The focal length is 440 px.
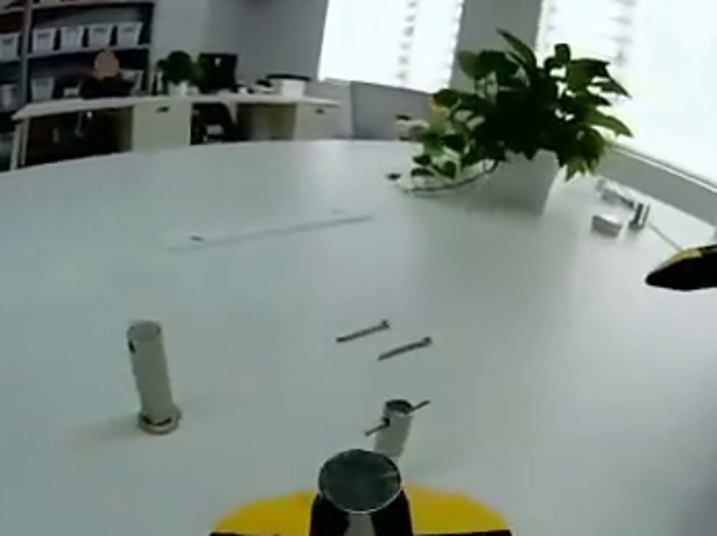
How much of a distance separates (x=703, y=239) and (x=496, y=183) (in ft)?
2.67

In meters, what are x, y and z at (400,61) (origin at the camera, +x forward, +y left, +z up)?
(3.423, -0.359, 1.756)

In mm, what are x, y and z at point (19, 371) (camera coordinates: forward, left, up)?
(238, 241, -68)

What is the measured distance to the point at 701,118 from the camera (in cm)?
172.6

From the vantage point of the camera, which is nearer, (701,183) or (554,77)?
(554,77)

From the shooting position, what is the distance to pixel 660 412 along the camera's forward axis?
11.57 inches

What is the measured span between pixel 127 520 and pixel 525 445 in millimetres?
237

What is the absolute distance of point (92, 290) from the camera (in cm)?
35.1

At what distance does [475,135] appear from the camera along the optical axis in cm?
83.3

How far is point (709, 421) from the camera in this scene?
11.19 inches

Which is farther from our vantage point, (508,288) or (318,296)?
(508,288)

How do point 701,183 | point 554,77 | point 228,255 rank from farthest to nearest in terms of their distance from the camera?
point 701,183
point 554,77
point 228,255

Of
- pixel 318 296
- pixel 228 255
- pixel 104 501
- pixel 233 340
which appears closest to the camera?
pixel 104 501

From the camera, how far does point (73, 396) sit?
23.2 cm

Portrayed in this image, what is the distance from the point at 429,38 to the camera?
314.1 cm

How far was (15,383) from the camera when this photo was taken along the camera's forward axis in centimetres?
22.6

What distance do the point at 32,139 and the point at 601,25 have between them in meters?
5.17

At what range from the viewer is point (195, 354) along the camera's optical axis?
0.29m

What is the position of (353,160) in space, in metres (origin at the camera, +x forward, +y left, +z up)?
(1.025, 0.012, 0.256)

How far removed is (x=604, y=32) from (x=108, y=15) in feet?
15.89

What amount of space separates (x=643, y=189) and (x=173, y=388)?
8.360 ft

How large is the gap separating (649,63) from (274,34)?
4225 mm
